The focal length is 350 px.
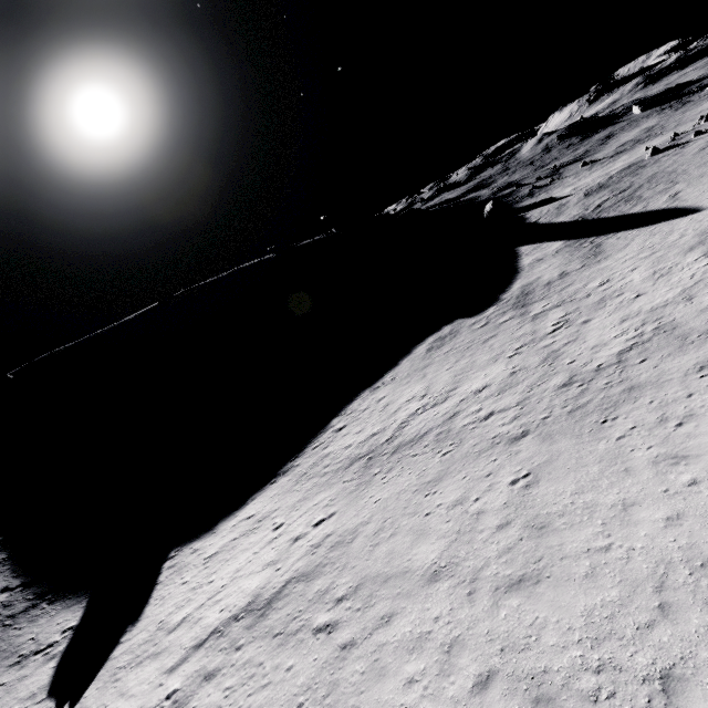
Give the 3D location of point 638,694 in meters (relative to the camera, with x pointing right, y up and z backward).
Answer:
(4.99, -5.96, -6.21)

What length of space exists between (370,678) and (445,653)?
2122mm

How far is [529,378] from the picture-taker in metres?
18.3

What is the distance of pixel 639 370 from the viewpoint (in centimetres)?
1434

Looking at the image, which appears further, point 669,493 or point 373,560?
point 373,560

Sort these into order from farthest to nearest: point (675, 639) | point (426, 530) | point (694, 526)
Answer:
point (426, 530)
point (694, 526)
point (675, 639)

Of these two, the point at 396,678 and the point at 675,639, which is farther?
the point at 396,678

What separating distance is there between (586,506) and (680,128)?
80.4 m

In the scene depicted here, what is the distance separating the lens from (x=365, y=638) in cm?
1009

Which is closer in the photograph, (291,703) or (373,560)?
(291,703)

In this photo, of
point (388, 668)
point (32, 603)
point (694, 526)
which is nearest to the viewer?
point (694, 526)

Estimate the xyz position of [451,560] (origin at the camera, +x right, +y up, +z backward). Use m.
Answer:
(3.01, -6.33, -10.87)

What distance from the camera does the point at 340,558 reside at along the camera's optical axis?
1393cm

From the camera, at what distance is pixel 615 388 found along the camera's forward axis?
14039mm

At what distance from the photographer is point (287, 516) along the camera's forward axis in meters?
19.9

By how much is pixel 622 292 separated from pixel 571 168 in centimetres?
7531

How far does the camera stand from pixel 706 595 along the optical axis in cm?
693

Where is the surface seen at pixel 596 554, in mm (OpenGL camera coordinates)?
(5964, -4932, -8695)

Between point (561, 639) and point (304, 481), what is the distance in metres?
16.9

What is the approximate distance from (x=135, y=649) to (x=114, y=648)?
193 cm

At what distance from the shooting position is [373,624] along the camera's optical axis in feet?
34.0

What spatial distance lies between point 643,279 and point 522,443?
649 inches

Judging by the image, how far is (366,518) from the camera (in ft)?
50.1
